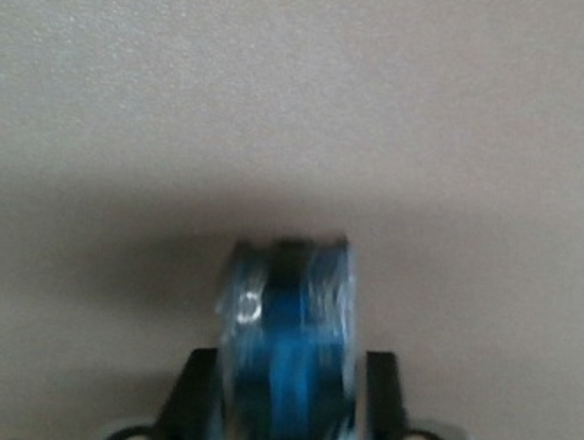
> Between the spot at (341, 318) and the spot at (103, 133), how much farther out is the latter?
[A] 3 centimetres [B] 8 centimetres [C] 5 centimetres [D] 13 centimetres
A
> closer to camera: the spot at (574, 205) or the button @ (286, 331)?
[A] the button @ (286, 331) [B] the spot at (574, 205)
A
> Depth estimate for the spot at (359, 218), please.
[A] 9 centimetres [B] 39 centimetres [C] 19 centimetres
C
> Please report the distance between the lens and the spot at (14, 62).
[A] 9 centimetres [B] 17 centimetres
B
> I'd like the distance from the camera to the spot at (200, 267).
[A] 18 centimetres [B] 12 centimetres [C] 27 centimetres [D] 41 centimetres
A
